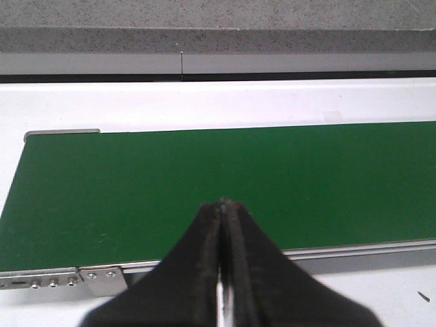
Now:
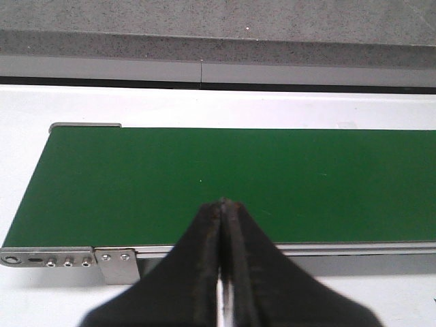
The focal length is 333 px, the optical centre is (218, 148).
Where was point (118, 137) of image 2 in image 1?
[98, 145]
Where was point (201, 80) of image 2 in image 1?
[182, 71]
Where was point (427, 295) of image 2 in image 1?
[412, 288]
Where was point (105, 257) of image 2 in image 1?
[91, 275]
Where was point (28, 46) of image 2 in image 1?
out of view
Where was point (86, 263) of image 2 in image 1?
[71, 284]
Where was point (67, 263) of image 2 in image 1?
[52, 285]
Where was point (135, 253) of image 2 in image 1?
[122, 270]
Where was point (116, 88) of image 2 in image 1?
[93, 84]
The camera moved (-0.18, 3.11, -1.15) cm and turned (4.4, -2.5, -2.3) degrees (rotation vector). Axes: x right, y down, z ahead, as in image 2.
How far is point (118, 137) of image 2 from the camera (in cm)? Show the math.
In image 1: (98, 145)
Lens distortion: small
With the camera's turn undone = (98, 145) rotated by (-4.4, 2.5, 2.3) degrees = (114, 166)
Parallax in y = 166 - 137 = 29 px
Pixels from centre = 166 - 148 = 18 px
Depth = (focal length * move down - pixels from centre * move ahead) / parallax = (333 * 3.11 - 18 * (-1.15)) / 29 = (1035.63 - (-20.7)) / 29 = 1056.33 / 29 = 36.4 cm
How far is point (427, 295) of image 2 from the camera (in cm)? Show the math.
In image 1: (412, 288)
Lens distortion: small
With the camera's turn undone = (412, 288) rotated by (-4.4, 2.5, 2.3) degrees = (433, 332)
Parallax in y = 332 - 295 = 37 px
Pixels from centre = 332 - 148 = 184 px
Depth = (focal length * move down - pixels from centre * move ahead) / parallax = (333 * 3.11 - 184 * (-1.15)) / 37 = (1035.63 - (-211.6)) / 37 = 1247.23 / 37 = 33.7 cm
